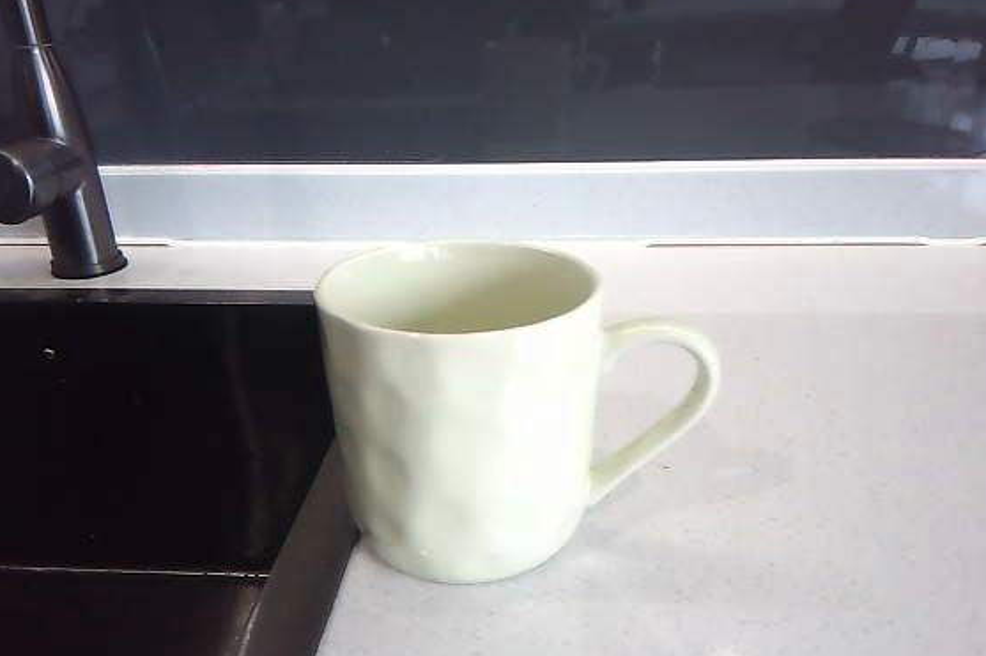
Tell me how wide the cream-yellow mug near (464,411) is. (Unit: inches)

I'd estimate 5.0 in.

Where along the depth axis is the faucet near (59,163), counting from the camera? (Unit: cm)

The camera is 50.2 cm from the faucet near (59,163).

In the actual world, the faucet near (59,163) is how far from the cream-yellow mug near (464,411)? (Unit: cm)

The distance is about 40.6 cm.

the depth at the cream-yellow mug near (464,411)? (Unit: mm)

It's roughly 231 mm from the lens.

